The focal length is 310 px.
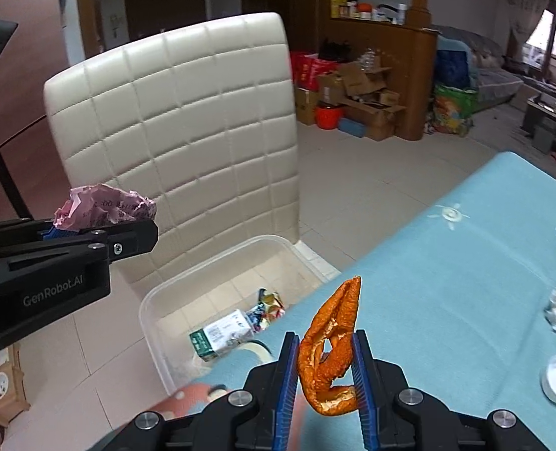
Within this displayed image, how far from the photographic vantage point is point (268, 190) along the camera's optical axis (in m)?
0.597

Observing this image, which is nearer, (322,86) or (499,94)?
(322,86)

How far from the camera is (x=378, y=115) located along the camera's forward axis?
1.997 m

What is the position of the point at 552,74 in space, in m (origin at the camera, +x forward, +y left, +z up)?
(3.280, -4.554, 2.927)

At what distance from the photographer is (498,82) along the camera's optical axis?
2669 mm

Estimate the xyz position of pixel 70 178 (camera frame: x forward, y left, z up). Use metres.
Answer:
(0.376, 0.308, 0.077)

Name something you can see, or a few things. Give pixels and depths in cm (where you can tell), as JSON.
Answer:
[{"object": "orange peel", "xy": [328, 353]}, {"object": "pink paper", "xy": [104, 208], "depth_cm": 14.3}, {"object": "blue tablecloth", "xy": [474, 283], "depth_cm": 23.3}, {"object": "bin", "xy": [205, 283]}]

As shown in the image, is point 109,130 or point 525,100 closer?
point 109,130

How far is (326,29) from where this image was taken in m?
2.165

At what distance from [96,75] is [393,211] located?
4.741 ft

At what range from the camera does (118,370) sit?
0.981m

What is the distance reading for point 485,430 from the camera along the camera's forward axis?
0.050 meters

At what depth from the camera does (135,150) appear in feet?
1.389

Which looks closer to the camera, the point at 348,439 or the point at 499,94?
the point at 348,439

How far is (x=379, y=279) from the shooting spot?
0.819 ft

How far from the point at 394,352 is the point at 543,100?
4415 millimetres

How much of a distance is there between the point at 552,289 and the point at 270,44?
51.9 cm

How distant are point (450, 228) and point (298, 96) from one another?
2314mm
